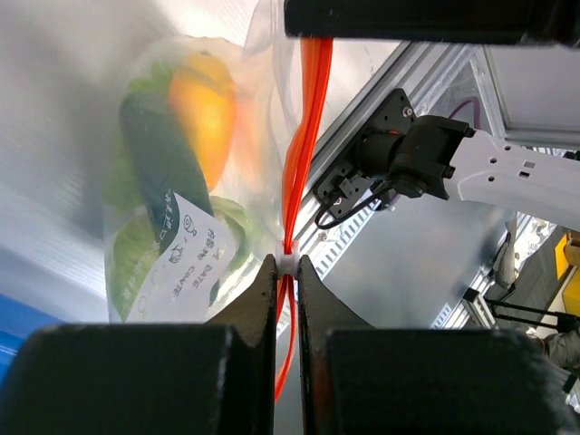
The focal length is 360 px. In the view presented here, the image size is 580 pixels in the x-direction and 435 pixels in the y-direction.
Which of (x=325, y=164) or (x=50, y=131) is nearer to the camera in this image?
(x=50, y=131)

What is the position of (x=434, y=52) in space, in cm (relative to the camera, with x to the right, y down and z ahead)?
(21.1, -25.1, 52.3)

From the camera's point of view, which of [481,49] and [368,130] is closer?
[368,130]

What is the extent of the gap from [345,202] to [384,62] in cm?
19.7

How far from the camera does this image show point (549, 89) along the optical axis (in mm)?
584

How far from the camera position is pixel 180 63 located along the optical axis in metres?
0.327

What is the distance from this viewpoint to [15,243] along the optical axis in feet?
1.005

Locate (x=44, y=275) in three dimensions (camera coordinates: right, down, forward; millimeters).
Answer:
(-230, 51, 324)

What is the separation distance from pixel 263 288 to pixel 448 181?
12.01 inches

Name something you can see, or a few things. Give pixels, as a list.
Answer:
- dark green cucumber (164,163)

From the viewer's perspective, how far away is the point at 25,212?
0.998 feet

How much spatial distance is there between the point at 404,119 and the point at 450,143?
162 mm

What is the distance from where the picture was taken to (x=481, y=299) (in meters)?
0.766

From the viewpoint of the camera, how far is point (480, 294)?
0.761 meters

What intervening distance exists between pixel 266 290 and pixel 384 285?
531 millimetres

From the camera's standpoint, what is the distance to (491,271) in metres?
0.806

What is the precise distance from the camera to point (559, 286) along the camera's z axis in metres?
3.590

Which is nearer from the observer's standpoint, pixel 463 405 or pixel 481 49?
pixel 463 405
